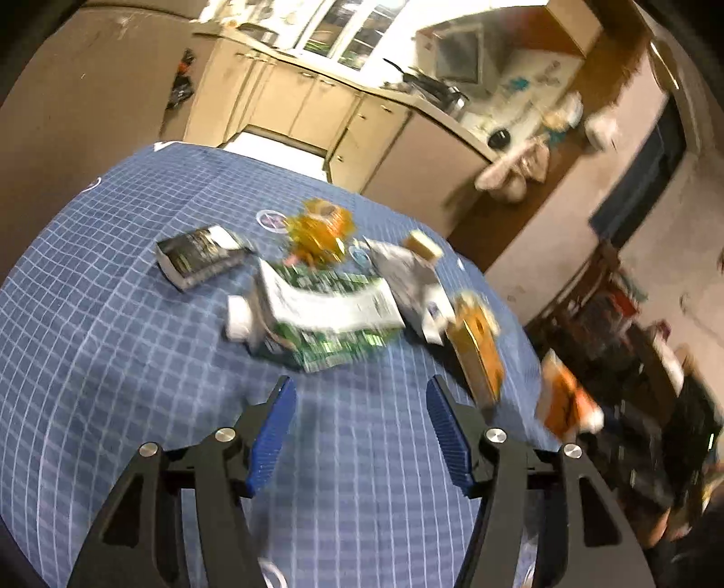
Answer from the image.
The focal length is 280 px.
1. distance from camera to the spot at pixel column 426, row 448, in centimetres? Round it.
The camera is 20 centimetres from the spot at pixel column 426, row 448.
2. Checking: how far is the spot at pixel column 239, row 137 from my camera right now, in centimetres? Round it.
It's 180 centimetres away.
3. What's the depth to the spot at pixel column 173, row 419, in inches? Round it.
5 inches from the camera.
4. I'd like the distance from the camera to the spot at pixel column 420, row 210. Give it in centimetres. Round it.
It's roughly 120 centimetres from the lens.
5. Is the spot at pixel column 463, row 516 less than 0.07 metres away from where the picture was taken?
no
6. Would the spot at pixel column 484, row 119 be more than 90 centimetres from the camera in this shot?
yes
